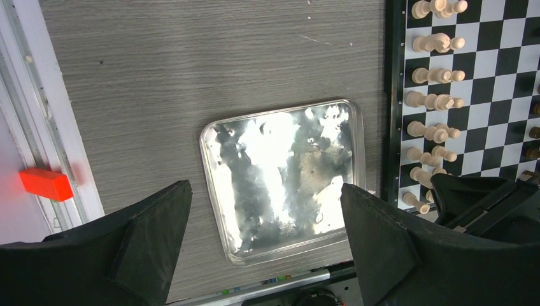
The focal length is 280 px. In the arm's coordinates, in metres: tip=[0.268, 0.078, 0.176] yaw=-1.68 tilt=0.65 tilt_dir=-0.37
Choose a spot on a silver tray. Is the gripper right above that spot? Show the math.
Silver tray: pixel (213, 166)
Where the gripper would land: (237, 135)
Offset right in the picture: about -0.027 m
Offset up in the picture: about -0.035 m
Picture right, in the arm's axes = (cos(yaw), sin(yaw)) = (cos(-1.68), sin(-1.68)) = (-0.109, -0.994)
Picture up, in the arm's axes = (-sin(yaw), cos(yaw)) = (0.994, -0.109)
Move = offset right * picture right + offset up * picture up = -0.027 * (-0.109, -0.994) + (-0.035) * (0.994, -0.109) = (-0.032, 0.031) m
New position = tip + move = (0.268, 0.078) + (-0.032, 0.031) = (0.236, 0.109) m
Distance to move = sqrt((-0.032)^2 + 0.031^2) = 0.045 m
Lined up (within 0.02 m)? 0.045 >= 0.02, so no
